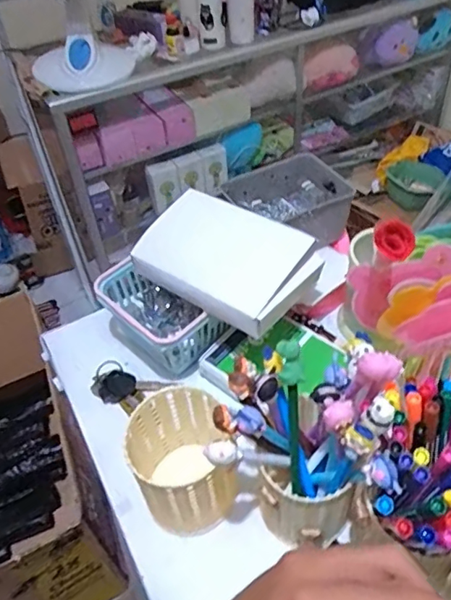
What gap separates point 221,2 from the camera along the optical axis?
1257 mm

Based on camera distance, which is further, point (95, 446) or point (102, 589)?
point (102, 589)

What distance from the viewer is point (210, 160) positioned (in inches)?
61.21

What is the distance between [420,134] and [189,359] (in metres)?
1.63

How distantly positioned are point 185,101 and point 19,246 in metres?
1.17

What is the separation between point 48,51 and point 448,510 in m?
1.28

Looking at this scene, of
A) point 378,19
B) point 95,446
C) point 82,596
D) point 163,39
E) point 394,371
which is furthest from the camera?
point 378,19

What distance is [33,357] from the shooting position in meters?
0.93

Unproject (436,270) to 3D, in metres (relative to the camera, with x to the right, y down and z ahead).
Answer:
(0.176, -0.025, 0.420)

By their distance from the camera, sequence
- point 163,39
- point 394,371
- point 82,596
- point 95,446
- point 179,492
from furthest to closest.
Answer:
point 163,39 → point 82,596 → point 95,446 → point 179,492 → point 394,371

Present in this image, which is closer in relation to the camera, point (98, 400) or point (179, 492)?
point (179, 492)

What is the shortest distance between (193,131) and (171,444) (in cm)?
111.8

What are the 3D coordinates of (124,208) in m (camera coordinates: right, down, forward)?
(-0.292, -0.268, 1.498)

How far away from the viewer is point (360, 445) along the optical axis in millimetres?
341

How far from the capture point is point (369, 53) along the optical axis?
1.65m

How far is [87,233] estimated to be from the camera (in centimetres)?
199.5

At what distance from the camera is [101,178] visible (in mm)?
1392

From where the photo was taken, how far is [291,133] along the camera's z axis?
1.69 metres

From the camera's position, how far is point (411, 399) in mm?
363

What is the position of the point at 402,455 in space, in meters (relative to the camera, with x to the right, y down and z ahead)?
(0.113, 0.098, 0.339)

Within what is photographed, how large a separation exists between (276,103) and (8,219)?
139.9cm

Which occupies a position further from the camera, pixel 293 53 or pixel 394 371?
pixel 293 53

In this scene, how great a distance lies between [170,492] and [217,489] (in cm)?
4.0
